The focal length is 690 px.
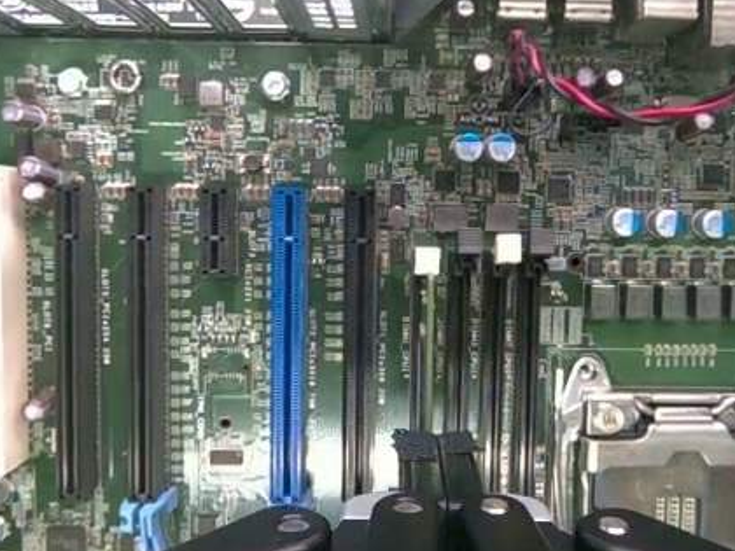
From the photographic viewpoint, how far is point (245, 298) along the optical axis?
20.6 cm

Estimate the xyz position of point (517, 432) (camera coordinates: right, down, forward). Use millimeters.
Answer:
(45, 47, 206)

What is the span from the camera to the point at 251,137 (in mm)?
201

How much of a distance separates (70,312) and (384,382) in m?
0.092

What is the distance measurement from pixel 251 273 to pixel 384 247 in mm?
40

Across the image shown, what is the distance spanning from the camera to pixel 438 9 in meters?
0.194

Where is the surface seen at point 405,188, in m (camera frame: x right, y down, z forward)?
(0.011, -0.026, 0.201)

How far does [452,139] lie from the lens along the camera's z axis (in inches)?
7.86

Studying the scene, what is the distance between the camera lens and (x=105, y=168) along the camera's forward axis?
0.204 m

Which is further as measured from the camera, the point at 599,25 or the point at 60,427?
the point at 60,427

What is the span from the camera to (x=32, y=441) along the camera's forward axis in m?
0.212

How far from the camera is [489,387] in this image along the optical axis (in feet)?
0.672

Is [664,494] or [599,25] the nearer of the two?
[599,25]

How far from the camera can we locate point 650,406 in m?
0.201

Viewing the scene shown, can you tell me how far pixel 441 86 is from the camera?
0.647ft

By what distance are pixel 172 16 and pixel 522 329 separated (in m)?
0.130

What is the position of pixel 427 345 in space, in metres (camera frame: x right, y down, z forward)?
(0.018, 0.020, 0.200)

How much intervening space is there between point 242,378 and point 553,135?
117mm

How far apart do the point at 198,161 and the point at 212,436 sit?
0.267 feet

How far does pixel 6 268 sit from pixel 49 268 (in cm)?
1.2
